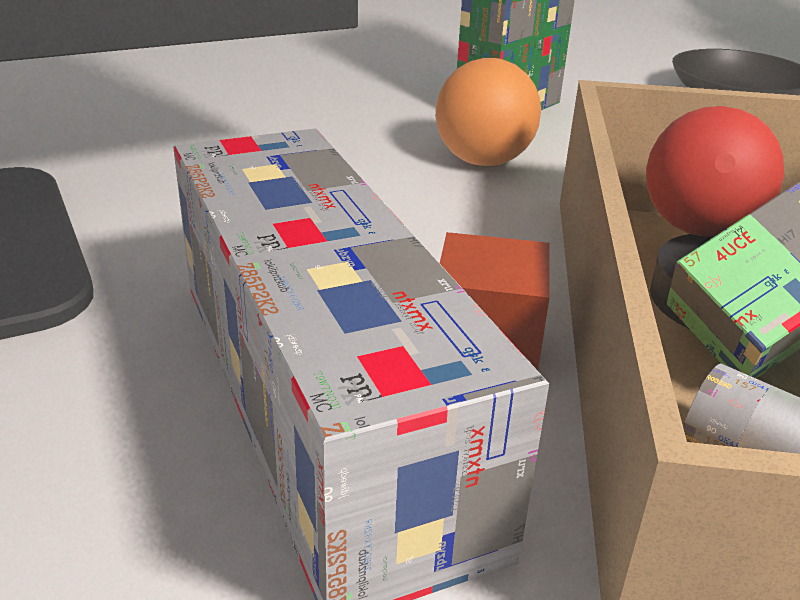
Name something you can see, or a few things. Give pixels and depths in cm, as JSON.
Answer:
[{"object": "bowl", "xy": [737, 71], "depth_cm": 69.3}]

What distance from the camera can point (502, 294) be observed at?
1.055 ft

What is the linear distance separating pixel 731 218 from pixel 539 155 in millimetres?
188

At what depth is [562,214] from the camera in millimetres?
471

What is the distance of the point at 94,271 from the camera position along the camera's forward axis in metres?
0.409

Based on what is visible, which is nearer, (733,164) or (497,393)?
(497,393)

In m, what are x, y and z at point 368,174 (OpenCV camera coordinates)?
(-0.020, -0.079, 0.518)

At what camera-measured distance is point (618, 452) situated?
0.250m

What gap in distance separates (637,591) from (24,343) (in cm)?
26.9

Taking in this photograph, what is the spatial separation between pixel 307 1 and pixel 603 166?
0.182 meters

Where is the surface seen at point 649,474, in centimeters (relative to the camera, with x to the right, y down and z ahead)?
(6.3, 4.4, 20.9)

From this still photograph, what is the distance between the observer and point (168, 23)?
1.314 ft

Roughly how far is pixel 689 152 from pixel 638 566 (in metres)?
0.225

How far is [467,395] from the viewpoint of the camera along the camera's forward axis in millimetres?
219

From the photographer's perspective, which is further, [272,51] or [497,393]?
[272,51]

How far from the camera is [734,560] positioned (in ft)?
0.709

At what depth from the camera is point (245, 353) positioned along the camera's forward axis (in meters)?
0.284

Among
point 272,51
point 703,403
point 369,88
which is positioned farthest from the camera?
point 272,51
